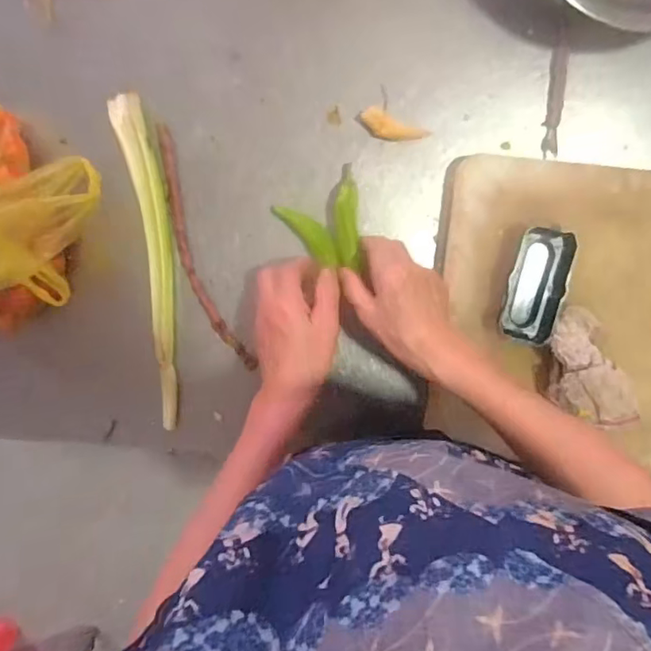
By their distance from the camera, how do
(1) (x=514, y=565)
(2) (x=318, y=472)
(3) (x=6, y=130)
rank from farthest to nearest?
(3) (x=6, y=130) → (2) (x=318, y=472) → (1) (x=514, y=565)

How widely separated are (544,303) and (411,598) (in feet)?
1.223

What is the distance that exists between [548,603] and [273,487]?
16.0cm

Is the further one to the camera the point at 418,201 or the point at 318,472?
the point at 418,201

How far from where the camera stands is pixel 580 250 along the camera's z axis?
1.736ft

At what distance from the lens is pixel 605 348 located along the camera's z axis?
54.0 centimetres

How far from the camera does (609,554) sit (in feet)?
0.766

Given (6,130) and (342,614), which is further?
(6,130)

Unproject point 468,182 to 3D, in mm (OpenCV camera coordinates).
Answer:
(140, -141, 537)

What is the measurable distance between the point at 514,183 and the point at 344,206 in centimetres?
16.5

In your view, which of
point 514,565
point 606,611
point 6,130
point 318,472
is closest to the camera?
point 606,611

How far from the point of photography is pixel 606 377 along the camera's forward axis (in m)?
0.500

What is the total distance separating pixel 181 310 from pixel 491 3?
425 millimetres

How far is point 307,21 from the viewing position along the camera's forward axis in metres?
0.525

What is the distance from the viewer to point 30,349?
57.4cm

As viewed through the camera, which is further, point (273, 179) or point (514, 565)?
point (273, 179)

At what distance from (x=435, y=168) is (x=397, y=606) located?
1.400 feet

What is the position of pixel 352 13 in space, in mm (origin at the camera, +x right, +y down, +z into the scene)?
(25, -296, 520)

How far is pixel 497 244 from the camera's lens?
53.3 centimetres

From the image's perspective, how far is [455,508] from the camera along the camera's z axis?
0.260 m

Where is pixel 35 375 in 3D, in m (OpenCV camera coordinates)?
(-0.301, 0.052, 0.578)

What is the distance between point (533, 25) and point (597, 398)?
1.178ft

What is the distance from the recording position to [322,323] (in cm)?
47.5
